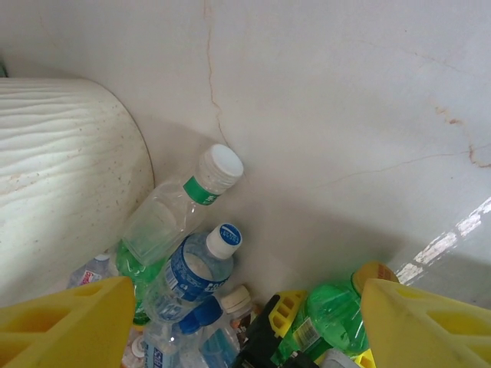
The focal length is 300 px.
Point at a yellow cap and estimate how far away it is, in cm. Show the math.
Location: (372, 270)
Endpoints: (352, 282), (390, 270)
Span in pixels = √((390 - 352)² + (282 - 270)²) = 40 px
Physical span ≈ 3.1 cm
Depth = focal length × physical span / span in pixels = 300 × 3.1 / 40 = 23.2 cm
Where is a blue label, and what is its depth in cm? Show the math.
Location: (231, 235)
Endpoints: (220, 228), (240, 241)
Span in pixels = √((240 - 220)² + (241 - 228)²) = 24 px
Physical span ≈ 2.4 cm
Depth = focal length × physical span / span in pixels = 300 × 2.4 / 24 = 30.0 cm
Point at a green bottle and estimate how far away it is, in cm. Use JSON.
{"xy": [327, 321], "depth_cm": 24.3}
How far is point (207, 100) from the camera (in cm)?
29.1
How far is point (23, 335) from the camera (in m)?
0.060
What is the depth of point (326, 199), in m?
0.261
